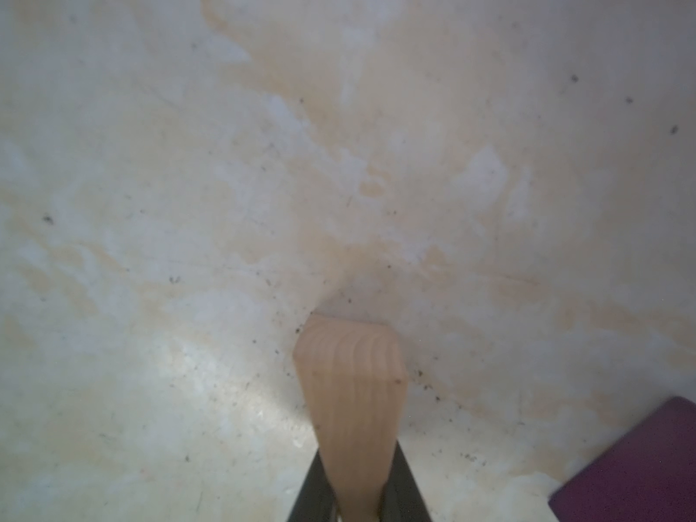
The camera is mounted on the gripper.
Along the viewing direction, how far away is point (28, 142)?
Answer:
About 8.2 centimeters.
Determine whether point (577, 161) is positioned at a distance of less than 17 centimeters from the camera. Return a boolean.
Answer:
True
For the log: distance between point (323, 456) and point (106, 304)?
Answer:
About 7.6 centimeters.
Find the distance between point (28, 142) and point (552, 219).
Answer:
About 14.5 centimeters.
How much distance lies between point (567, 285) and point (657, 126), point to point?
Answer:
About 4.6 centimeters.
